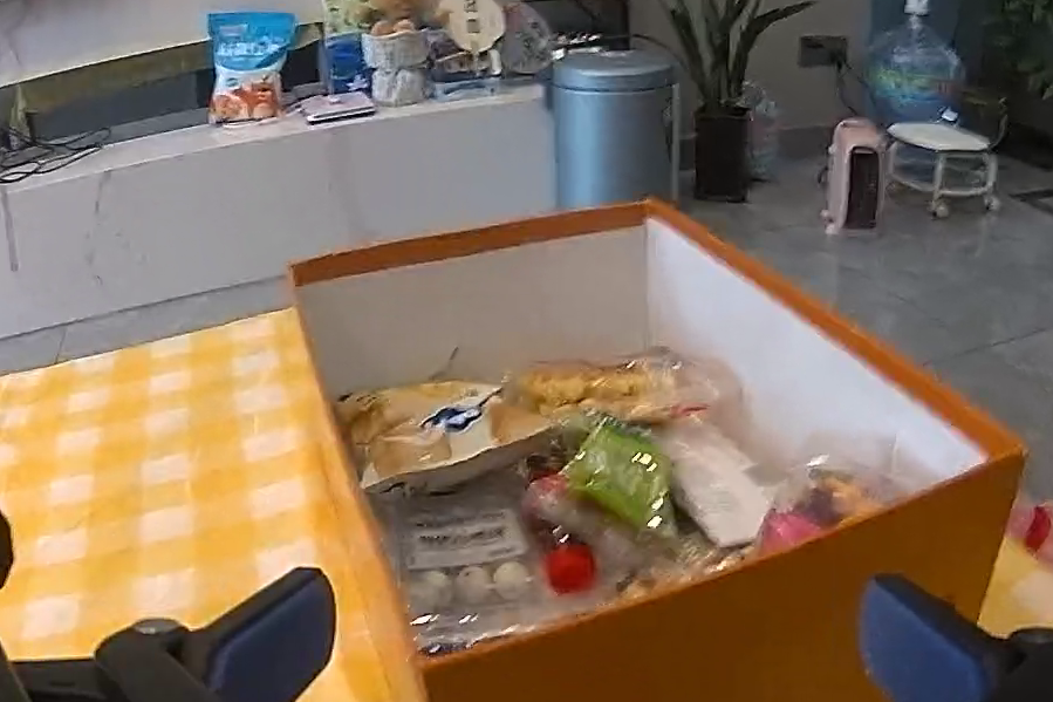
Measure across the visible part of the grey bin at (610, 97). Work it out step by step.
Physical span ~ 22.9 cm
Edges: (554, 129), (672, 123)
Apparent span = sqrt((672 - 554)**2 + (129 - 123)**2) = 118 px
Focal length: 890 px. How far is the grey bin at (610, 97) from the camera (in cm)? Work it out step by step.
Distance from the camera = focal length * physical span / apparent span = 890 * 22.9 / 118 = 172.7 cm
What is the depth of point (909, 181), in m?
2.012
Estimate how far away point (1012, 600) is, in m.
0.352
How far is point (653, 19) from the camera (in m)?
2.020
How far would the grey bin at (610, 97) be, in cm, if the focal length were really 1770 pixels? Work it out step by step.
Distance from the camera = focal length * physical span / apparent span = 1770 * 22.9 / 118 = 343.5 cm
